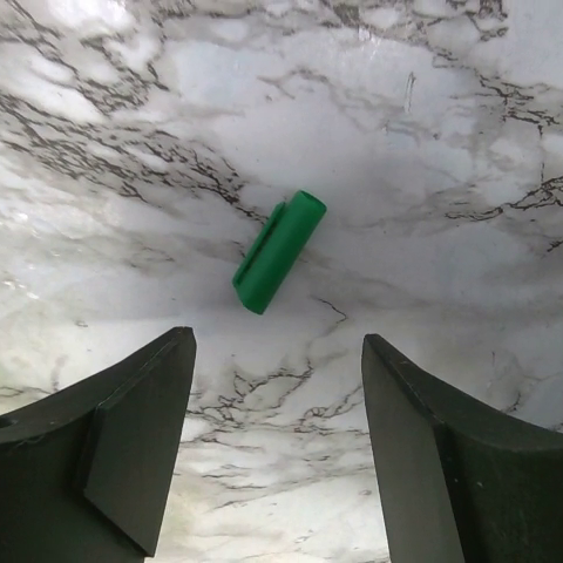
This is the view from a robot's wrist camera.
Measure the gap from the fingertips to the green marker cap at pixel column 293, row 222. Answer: About 4.0 cm
